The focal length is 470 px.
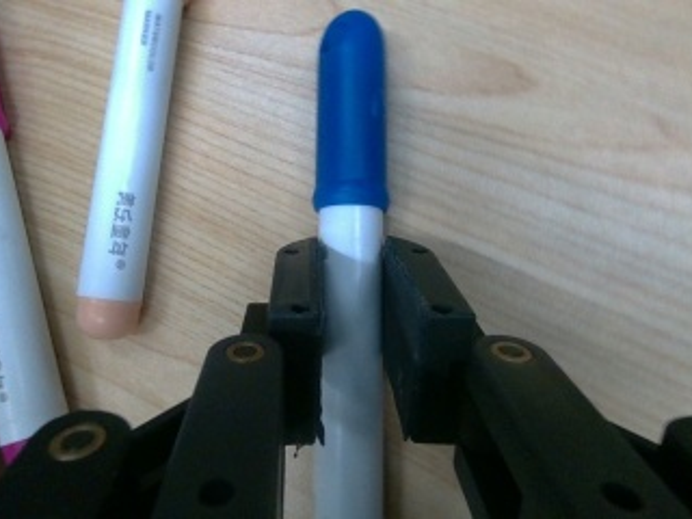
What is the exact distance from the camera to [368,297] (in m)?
0.09

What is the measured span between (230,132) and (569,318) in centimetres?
9.4

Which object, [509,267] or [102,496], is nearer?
[102,496]

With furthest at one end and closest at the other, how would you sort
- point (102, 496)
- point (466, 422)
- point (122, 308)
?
point (122, 308)
point (466, 422)
point (102, 496)

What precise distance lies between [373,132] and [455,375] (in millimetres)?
47

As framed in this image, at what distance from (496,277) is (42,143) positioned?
126 mm

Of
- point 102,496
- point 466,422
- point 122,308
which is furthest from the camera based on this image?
point 122,308

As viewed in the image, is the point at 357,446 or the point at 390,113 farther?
the point at 390,113

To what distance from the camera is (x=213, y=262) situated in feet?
0.39

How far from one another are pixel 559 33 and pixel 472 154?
0.120ft

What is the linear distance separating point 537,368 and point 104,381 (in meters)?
0.10

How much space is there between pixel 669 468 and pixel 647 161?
0.08 meters

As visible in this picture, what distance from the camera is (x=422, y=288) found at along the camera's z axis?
78 mm

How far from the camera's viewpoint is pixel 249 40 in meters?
0.12

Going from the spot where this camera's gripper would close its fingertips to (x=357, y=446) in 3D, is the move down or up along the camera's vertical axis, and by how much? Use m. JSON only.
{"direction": "down", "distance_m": 0.028}

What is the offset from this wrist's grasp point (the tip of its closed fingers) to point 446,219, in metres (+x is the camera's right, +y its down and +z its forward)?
(0.025, -0.016, 0.003)

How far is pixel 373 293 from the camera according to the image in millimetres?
91

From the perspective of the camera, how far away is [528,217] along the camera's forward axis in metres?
0.11

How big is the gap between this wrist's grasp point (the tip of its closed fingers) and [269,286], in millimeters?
18

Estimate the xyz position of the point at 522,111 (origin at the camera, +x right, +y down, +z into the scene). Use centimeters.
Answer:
(4.2, -3.6, 11.7)

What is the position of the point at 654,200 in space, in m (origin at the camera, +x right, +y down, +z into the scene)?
(0.070, -0.014, 0.113)

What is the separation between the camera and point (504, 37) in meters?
0.12

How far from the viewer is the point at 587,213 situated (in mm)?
114

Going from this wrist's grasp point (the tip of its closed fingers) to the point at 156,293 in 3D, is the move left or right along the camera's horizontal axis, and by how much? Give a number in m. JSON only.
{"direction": "left", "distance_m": 0.048}

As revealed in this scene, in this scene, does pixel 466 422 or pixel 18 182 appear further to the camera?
pixel 18 182

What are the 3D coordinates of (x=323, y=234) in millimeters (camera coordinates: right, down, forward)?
(-5, -5, 93)

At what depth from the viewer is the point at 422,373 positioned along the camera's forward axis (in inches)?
2.96
